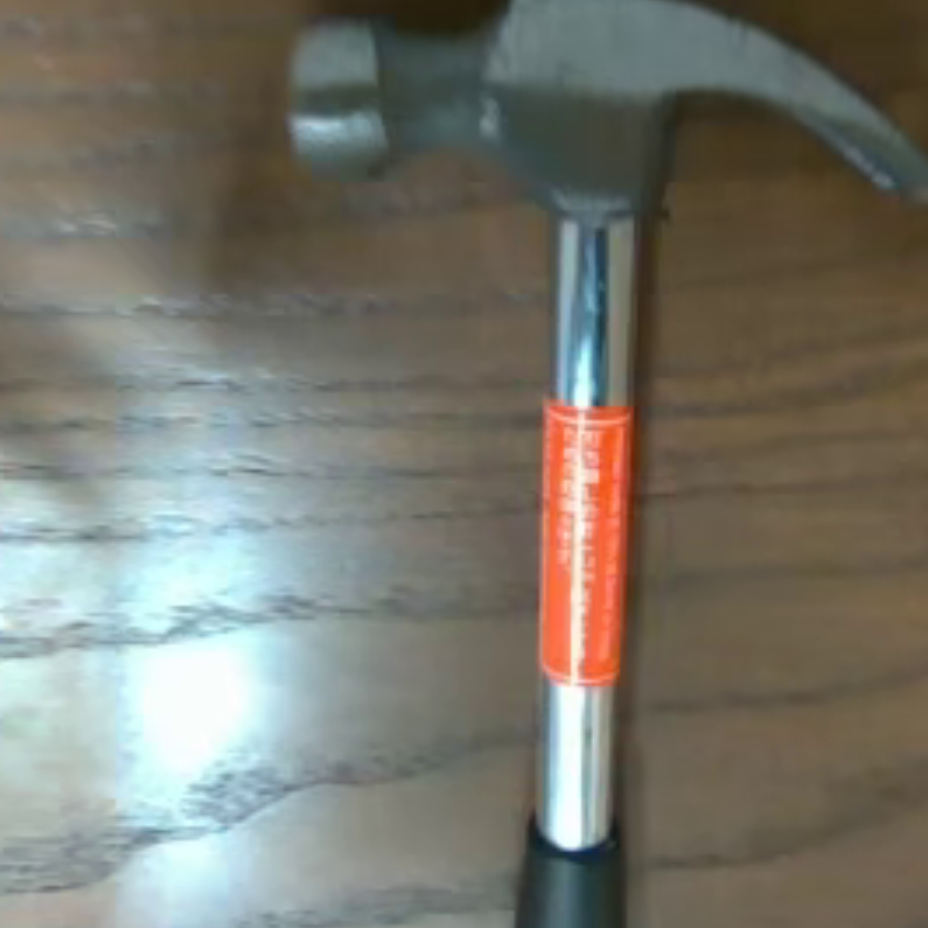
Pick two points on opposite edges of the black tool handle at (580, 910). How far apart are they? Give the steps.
Physical size: about 1.4 cm
Edges: (520, 910), (621, 910)
Size in the image = 621 - 520 = 101 px
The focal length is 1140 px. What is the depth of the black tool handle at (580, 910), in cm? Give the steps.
Depth = focal length * physical size / size in the image = 1140 * 1.4 / 101 = 15.8 cm
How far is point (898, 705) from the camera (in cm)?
14.9
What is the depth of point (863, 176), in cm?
12.9
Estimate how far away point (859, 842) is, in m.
0.155
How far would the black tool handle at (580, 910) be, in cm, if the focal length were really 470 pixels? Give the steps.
Depth = focal length * physical size / size in the image = 470 * 1.4 / 101 = 6.5 cm
